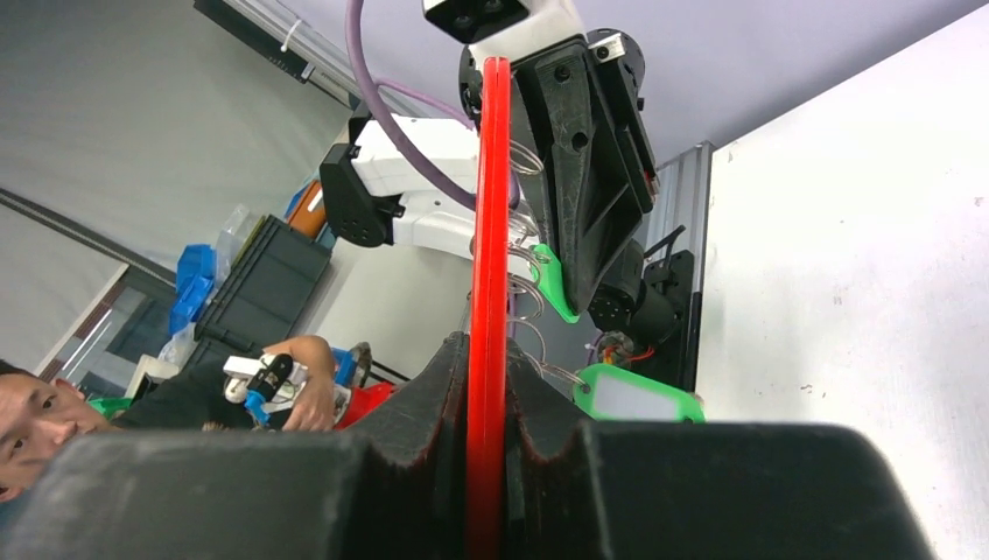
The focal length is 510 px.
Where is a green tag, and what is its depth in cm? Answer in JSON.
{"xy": [551, 271], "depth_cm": 24.5}
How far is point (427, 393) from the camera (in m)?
0.09
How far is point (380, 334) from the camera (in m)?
2.48
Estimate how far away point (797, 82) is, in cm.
60.6
